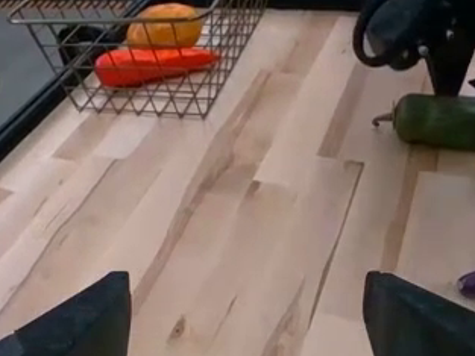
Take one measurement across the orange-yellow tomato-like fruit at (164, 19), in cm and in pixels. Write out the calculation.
Real size ≈ 5.3 cm
Opposite edges: (164, 3), (164, 46)
Size in pixels = 46 − 3 = 43 px
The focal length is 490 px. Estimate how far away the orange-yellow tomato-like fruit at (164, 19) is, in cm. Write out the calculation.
Distance from the camera = focal length × real size ÷ size in pixels = 490 × 5.3 ÷ 43 = 60.4 cm
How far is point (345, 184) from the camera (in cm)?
40.8
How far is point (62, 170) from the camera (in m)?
0.49
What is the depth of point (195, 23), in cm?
57.5
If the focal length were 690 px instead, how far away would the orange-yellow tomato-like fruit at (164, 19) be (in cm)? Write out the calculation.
Distance from the camera = focal length × real size ÷ size in pixels = 690 × 5.3 ÷ 43 = 85.0 cm
